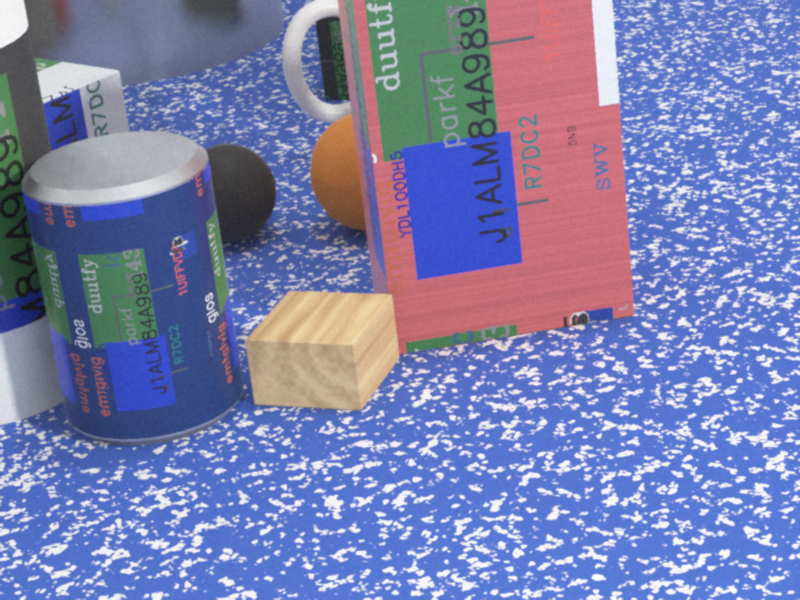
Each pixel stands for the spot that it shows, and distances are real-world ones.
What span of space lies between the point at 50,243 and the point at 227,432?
0.344 feet

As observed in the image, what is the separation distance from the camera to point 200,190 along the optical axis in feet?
2.673

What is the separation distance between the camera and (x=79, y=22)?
4.202ft

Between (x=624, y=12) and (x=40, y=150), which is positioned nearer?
(x=40, y=150)

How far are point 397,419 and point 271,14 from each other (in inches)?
22.36

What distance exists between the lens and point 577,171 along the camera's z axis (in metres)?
0.869

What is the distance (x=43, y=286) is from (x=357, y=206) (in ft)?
0.693

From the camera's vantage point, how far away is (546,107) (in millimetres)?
856

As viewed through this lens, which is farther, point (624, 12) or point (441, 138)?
point (624, 12)

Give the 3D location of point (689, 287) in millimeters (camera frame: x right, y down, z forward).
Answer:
(128, -6, 921)

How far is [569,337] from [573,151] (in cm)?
8.0

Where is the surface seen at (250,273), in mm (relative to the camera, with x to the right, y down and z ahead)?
(-71, -13, 992)

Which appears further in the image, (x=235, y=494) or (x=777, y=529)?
(x=235, y=494)

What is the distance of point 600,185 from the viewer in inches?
34.38

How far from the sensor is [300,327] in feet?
2.794

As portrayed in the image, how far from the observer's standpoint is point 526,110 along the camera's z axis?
855mm

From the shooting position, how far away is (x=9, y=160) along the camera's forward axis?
2.748 ft
